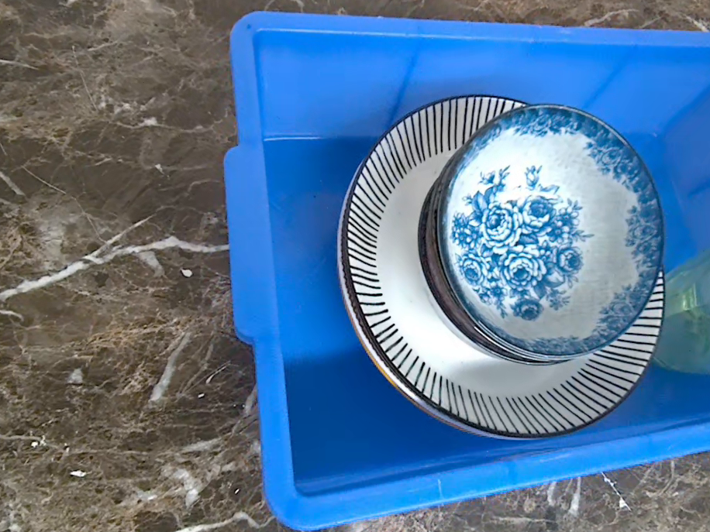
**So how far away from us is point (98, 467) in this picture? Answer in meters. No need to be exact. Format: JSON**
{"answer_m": 0.29}

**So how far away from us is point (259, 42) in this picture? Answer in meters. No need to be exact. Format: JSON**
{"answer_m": 0.29}

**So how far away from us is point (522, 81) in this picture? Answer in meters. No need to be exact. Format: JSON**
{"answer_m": 0.35}

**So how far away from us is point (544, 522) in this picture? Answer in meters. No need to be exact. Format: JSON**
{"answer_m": 0.32}

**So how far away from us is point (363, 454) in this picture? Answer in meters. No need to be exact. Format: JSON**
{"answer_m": 0.31}

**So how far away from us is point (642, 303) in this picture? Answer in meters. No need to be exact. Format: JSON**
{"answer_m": 0.25}

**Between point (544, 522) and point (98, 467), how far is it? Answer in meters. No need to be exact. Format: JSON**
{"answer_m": 0.27}

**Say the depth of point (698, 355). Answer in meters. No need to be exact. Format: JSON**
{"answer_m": 0.32}

